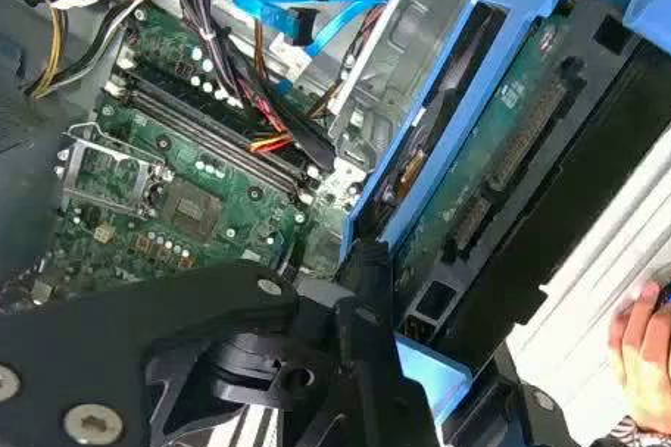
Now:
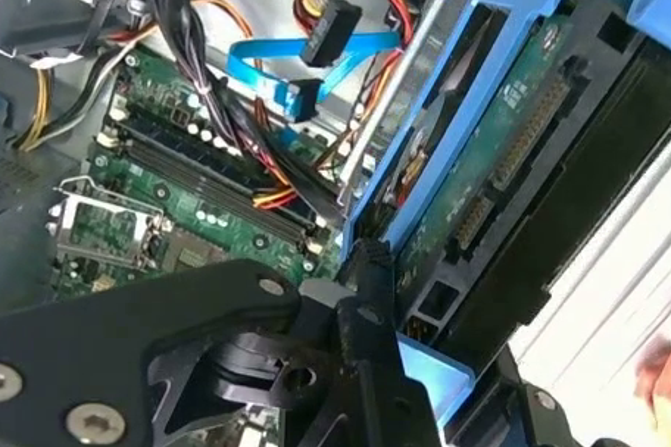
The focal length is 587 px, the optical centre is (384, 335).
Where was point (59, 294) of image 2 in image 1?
[61, 241]
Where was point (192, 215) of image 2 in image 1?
[191, 165]
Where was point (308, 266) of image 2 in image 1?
[299, 218]
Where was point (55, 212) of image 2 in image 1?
[63, 156]
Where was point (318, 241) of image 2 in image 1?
[309, 192]
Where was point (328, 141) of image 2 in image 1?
[320, 95]
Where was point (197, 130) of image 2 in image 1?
[200, 82]
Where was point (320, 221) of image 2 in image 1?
[311, 171]
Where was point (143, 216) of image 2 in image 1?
[145, 165]
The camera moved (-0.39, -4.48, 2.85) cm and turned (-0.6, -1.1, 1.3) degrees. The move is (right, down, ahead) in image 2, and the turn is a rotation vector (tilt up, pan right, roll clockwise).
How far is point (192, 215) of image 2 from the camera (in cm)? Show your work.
In image 1: (191, 165)
Lens distortion: small
Corrected for the turn = (191, 165) rotated by (0.6, 1.1, -1.3) degrees = (199, 164)
Disparity in y = 164 - 215 = -51 px
Pixels from centre = 164 - 335 = -171 px
Depth = (focal length · move down - pixels from centre · move ahead) / disparity = (587 · (-4.48) - (-171) · 2.85) / (-51) = (-2629.76 - (-487.35)) / (-51) = -2142.41 / (-51) = 42.0 cm
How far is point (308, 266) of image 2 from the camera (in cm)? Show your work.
In image 1: (299, 218)
Lens distortion: small
Corrected for the turn = (299, 218) rotated by (0.6, 1.1, -1.3) degrees = (308, 214)
Disparity in y = 214 - 266 = -52 px
Pixels from centre = 214 - 335 = -121 px
Depth = (focal length · move down - pixels from centre · move ahead) / disparity = (587 · (-4.48) - (-121) · 2.85) / (-52) = (-2629.76 - (-344.85)) / (-52) = -2284.91 / (-52) = 43.9 cm
